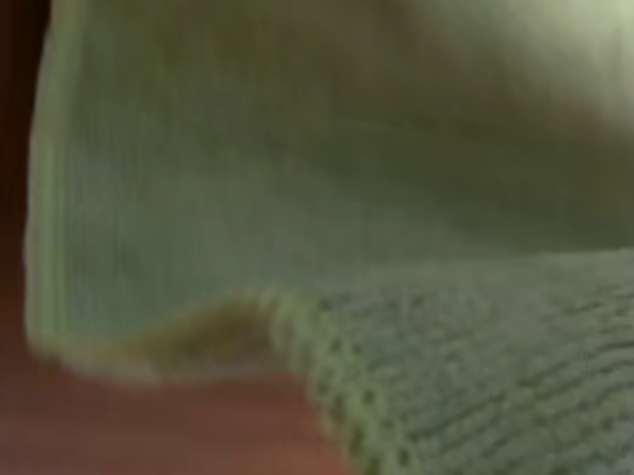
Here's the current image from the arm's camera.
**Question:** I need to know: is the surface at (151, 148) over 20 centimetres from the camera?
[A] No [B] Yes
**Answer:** [A]

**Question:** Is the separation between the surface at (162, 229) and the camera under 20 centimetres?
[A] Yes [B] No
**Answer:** [A]

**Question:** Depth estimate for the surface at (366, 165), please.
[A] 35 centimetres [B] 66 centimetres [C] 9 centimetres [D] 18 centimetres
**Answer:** [D]

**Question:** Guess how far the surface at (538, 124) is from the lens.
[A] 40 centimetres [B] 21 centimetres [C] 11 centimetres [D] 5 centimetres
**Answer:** [B]

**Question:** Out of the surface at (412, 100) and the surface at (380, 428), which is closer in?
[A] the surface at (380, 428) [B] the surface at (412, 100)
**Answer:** [A]

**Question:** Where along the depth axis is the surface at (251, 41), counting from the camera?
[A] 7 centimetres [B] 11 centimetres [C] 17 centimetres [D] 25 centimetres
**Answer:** [C]

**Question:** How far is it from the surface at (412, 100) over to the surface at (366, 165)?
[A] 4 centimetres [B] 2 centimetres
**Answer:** [B]

